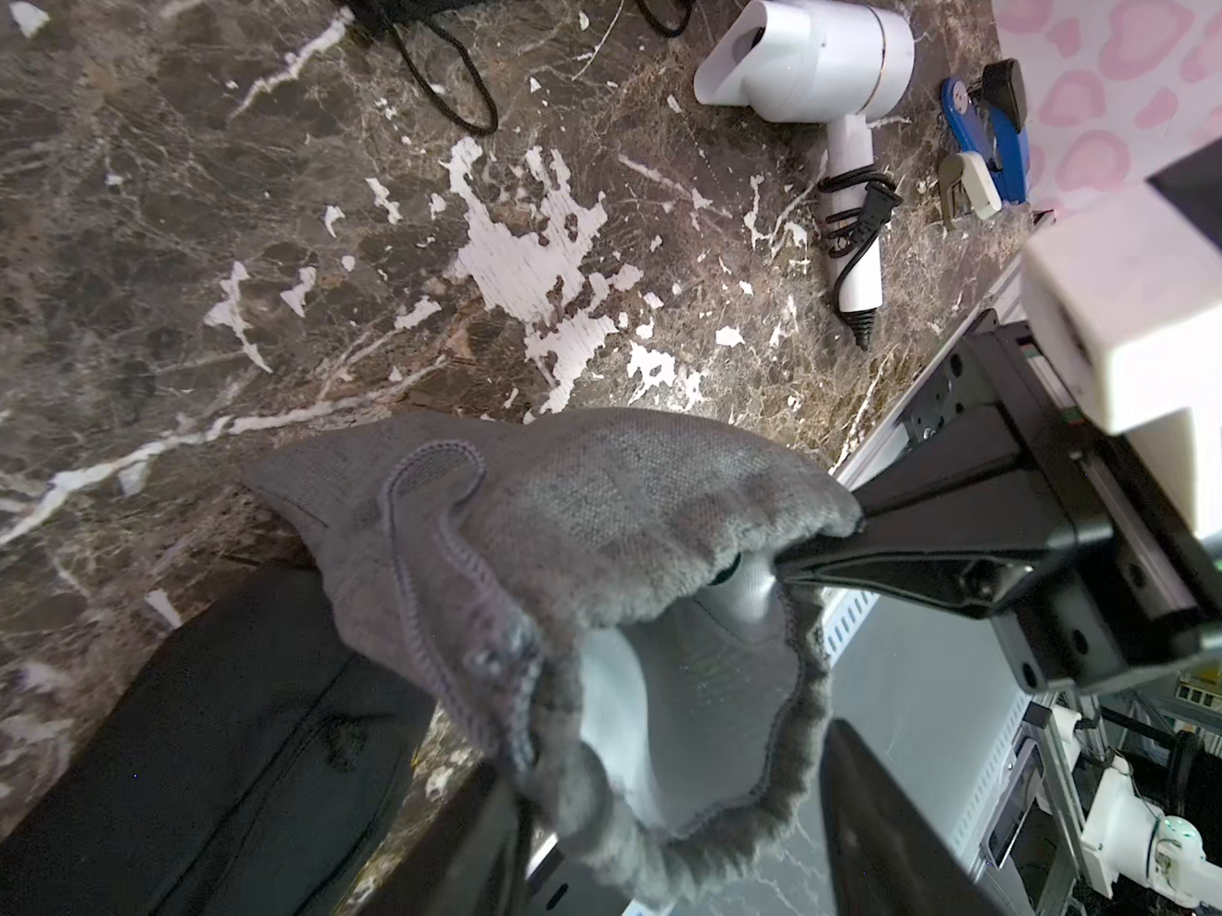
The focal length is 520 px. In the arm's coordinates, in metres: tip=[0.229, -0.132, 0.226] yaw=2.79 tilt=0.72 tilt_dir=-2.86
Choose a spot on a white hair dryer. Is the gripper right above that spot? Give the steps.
White hair dryer: at (811, 57)
Going straight down, the gripper lands at: (434, 527)
Gap right in the image ~ 0.211 m
Gap up in the image ~ 0.259 m
Image right, in the arm's axes = (cos(yaw), sin(yaw)) = (cos(2.79), sin(2.79)) = (-0.939, 0.344)
Image up, in the arm's axes = (-sin(yaw), cos(yaw)) = (-0.344, -0.939)
Move = gap right * image right + gap up * image up = 0.211 * (-0.939, 0.344) + 0.259 * (-0.344, -0.939) = (-0.287, -0.171) m
New position = tip + move = (0.229, -0.132) + (-0.287, -0.171) = (-0.058, -0.303) m
Length of the move = sqrt((-0.287)**2 + (-0.171)**2) = 0.334 m
Lined up (within 0.02 m)? 0.334 >= 0.02, so no
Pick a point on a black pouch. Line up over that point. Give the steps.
Black pouch: at (224, 804)
Going straight down, the gripper lands at: (434, 527)
Gap right in the image ~ -0.078 m
Gap up in the image ~ -0.057 m
Image right, in the arm's axes = (cos(yaw), sin(yaw)) = (cos(2.79), sin(2.79)) = (-0.939, 0.344)
Image up, in the arm's axes = (-sin(yaw), cos(yaw)) = (-0.344, -0.939)
Move = gap right * image right + gap up * image up = -0.078 * (-0.939, 0.344) + (-0.057) * (-0.344, -0.939) = (0.093, 0.027) m
New position = tip + move = (0.229, -0.132) + (0.093, 0.027) = (0.322, -0.105) m
Length of the move = sqrt(0.093**2 + 0.027**2) = 0.097 m
Lined up already (within 0.02 m)? 0.097 >= 0.02, so no
